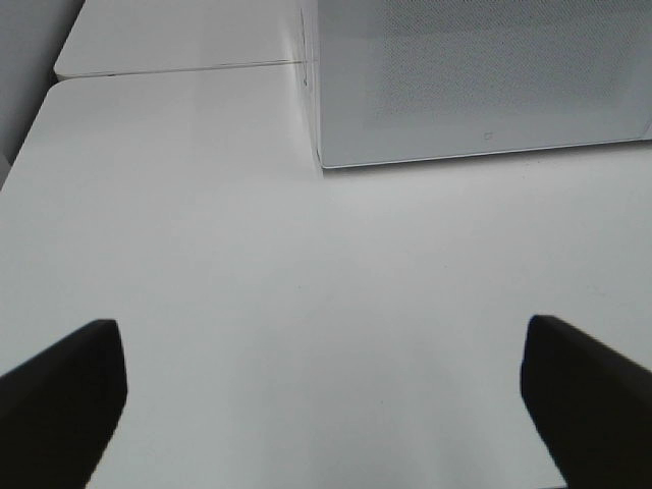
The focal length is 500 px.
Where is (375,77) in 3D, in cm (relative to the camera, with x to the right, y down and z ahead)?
(4.5, -12.6, 44.1)

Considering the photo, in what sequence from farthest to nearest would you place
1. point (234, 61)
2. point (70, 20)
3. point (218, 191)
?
point (70, 20), point (234, 61), point (218, 191)

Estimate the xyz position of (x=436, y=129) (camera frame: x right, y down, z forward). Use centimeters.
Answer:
(11.0, -9.0, 49.2)

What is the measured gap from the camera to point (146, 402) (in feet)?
1.24

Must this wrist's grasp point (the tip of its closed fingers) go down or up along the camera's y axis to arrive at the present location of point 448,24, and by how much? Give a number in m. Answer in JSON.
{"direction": "up", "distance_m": 0.192}

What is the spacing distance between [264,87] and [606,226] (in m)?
0.42

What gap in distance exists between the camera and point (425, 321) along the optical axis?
41.2 centimetres

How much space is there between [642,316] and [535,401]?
0.36 meters

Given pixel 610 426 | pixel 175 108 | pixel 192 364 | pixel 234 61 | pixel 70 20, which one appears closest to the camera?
pixel 610 426

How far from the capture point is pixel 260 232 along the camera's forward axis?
482mm

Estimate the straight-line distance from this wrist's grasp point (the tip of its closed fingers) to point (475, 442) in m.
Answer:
0.28

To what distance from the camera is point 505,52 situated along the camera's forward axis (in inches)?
17.16

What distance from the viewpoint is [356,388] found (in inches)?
14.83

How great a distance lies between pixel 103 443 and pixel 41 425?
27 millimetres

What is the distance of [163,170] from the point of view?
547 mm

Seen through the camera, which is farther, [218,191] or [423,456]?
[218,191]

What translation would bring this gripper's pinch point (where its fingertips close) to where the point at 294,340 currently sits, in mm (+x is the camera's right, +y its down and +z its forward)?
(-23, 64, 284)

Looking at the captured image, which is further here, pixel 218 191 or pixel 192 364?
pixel 218 191

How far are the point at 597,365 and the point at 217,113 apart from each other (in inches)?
22.42

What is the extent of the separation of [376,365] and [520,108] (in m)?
0.28

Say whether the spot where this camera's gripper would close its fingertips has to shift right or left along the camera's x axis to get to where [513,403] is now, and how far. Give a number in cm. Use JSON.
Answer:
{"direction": "right", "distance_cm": 13.7}

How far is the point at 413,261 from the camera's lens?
452mm

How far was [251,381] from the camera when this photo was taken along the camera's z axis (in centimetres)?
38.4

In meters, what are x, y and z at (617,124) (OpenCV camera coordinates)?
(0.293, -0.097, 0.507)

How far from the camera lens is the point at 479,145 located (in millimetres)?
512

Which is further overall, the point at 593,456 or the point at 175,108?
the point at 175,108

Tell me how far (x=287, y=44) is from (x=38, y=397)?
26.94 inches
